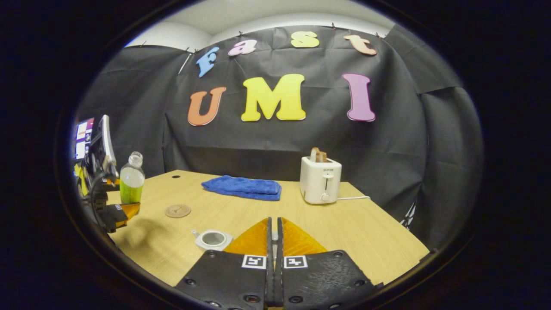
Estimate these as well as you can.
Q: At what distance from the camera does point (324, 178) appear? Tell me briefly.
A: Estimated at 43.9 centimetres.
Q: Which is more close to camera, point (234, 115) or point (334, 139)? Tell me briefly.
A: Point (334, 139) is closest.
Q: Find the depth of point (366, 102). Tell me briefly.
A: Estimated at 51.5 centimetres.
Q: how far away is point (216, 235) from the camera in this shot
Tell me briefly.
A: Maybe 20.1 centimetres.
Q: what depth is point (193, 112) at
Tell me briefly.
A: 78.0 centimetres.
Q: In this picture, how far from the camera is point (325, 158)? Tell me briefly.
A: Close to 51.4 centimetres.
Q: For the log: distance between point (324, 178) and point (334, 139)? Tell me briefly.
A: About 28.6 centimetres.
